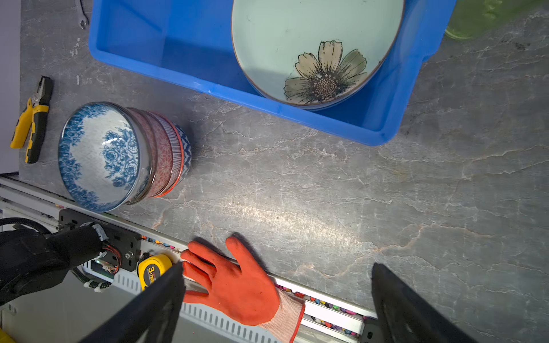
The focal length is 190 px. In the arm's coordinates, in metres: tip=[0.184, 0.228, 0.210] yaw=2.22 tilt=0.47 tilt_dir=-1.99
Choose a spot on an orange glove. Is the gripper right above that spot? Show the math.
Orange glove: at (244, 294)
Going straight down, the gripper lands at: (307, 192)
Error right in the image ~ -0.101 m
Error up in the image ~ -0.162 m
Image right, in the arm's axes = (cos(yaw), sin(yaw)) = (cos(2.22), sin(2.22)) = (-0.605, 0.797)
Image up, in the arm's axes = (-sin(yaw), cos(yaw)) = (-0.797, -0.605)
Move = error right * image right + error up * image up = -0.101 * (-0.605, 0.797) + (-0.162) * (-0.797, -0.605) = (0.190, 0.018) m
New position = tip + move = (0.184, 0.228) + (0.190, 0.018) = (0.374, 0.246) m
Length of the move = sqrt(0.190**2 + 0.018**2) = 0.191 m
Lined up (within 0.02 m)? 0.191 >= 0.02, so no
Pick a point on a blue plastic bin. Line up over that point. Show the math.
Blue plastic bin: at (166, 39)
Going straight down, the gripper lands at: (307, 192)
Error right in the image ~ -0.228 m
Error up in the image ~ 0.229 m
Image right, in the arm's axes = (cos(yaw), sin(yaw)) = (cos(2.22), sin(2.22)) = (-0.605, 0.797)
Image up, in the arm's axes = (-sin(yaw), cos(yaw)) = (-0.797, -0.605)
Move = error right * image right + error up * image up = -0.228 * (-0.605, 0.797) + 0.229 * (-0.797, -0.605) = (-0.045, -0.320) m
New position = tip + move = (0.184, 0.228) + (-0.045, -0.320) = (0.139, -0.092) m
Length of the move = sqrt((-0.045)**2 + (-0.320)**2) = 0.323 m
Already lined up (within 0.02 m)? 0.323 >= 0.02, so no
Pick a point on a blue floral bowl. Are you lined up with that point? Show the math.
Blue floral bowl: at (103, 156)
Going straight down, the gripper lands at: (307, 192)
Error right in the image ~ -0.266 m
Error up in the image ~ 0.052 m
Image right, in the arm's axes = (cos(yaw), sin(yaw)) = (cos(2.22), sin(2.22)) = (-0.605, 0.797)
Image up, in the arm's axes = (-sin(yaw), cos(yaw)) = (-0.797, -0.605)
Move = error right * image right + error up * image up = -0.266 * (-0.605, 0.797) + 0.052 * (-0.797, -0.605) = (0.119, -0.243) m
New position = tip + move = (0.184, 0.228) + (0.119, -0.243) = (0.303, -0.015) m
Length of the move = sqrt(0.119**2 + (-0.243)**2) = 0.271 m
Lined up (within 0.02 m)? 0.271 >= 0.02, so no
